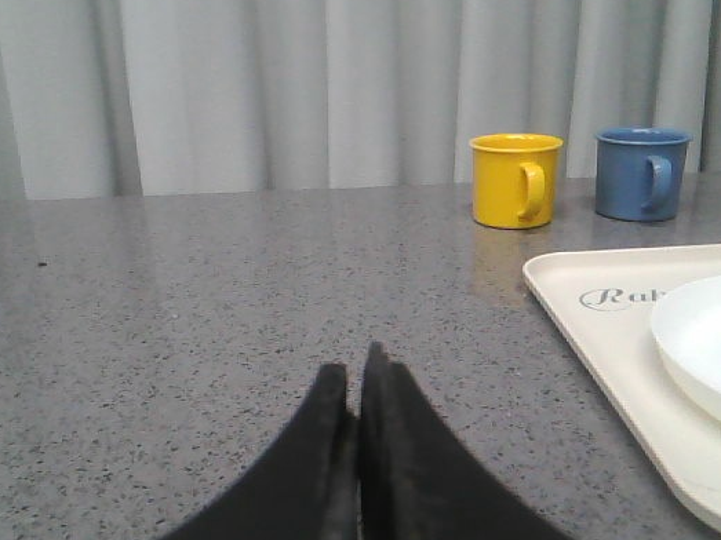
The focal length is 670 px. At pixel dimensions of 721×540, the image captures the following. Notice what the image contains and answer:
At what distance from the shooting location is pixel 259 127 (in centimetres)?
70.0

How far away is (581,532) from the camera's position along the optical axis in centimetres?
23.0

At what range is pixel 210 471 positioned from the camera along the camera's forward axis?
27.1cm

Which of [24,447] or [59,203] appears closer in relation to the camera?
[24,447]

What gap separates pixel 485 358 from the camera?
348 millimetres

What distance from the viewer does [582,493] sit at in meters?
0.249

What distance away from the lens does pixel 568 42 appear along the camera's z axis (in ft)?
2.267

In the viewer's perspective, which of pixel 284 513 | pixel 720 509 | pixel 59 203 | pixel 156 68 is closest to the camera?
pixel 284 513

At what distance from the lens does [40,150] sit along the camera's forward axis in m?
0.695

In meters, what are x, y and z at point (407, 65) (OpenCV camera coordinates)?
(0.048, -0.210, 0.690)

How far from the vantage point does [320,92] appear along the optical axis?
2.281 feet

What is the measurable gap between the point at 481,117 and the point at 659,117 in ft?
0.605

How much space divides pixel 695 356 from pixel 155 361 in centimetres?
27.6

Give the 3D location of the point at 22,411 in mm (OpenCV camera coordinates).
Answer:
(-157, 66, 320)

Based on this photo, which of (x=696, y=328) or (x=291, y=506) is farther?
(x=696, y=328)

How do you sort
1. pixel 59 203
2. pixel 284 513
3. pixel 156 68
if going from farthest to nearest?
pixel 59 203 → pixel 156 68 → pixel 284 513

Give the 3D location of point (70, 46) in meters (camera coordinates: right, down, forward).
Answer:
(-0.281, -0.218, 0.660)

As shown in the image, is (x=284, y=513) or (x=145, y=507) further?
(x=145, y=507)

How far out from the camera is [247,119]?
691 mm

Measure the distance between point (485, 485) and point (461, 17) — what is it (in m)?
0.661

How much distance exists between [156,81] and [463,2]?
1.029ft

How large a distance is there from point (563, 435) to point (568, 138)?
1.659ft
